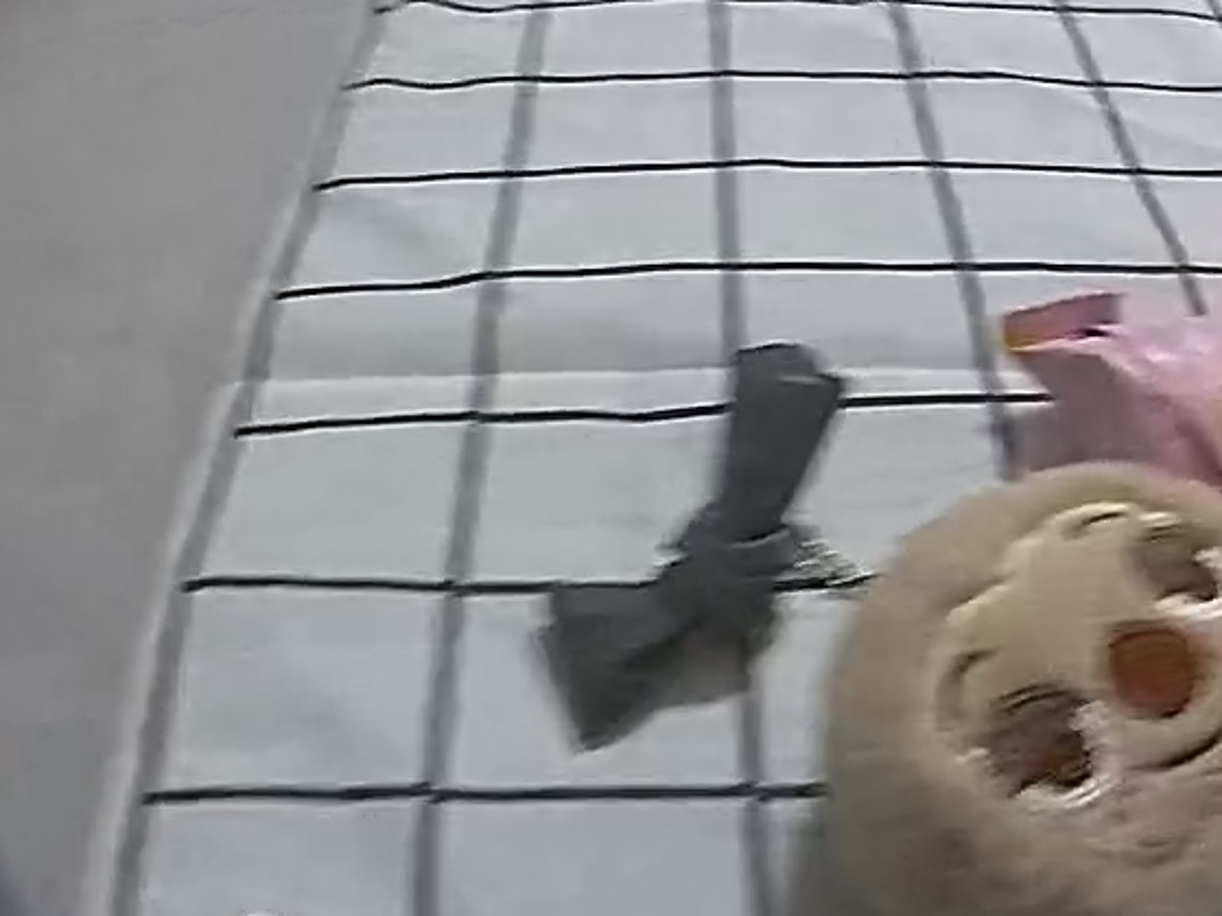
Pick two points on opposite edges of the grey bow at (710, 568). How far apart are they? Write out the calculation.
Physical size ≈ 7.0 cm
Opposite edges: (573, 738), (843, 405)
Size in the image = sqrt((843 - 573)^2 + (738 - 405)^2) = 429 px
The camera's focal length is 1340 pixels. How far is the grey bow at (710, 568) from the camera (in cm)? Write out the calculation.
Depth = focal length * physical size / size in the image = 1340 * 7.0 / 429 = 21.9 cm
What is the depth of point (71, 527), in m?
0.82
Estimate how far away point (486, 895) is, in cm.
18.2
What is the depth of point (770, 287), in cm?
25.9
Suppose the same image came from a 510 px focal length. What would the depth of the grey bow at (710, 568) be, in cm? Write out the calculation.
Depth = focal length * physical size / size in the image = 510 * 7.0 / 429 = 8.3 cm
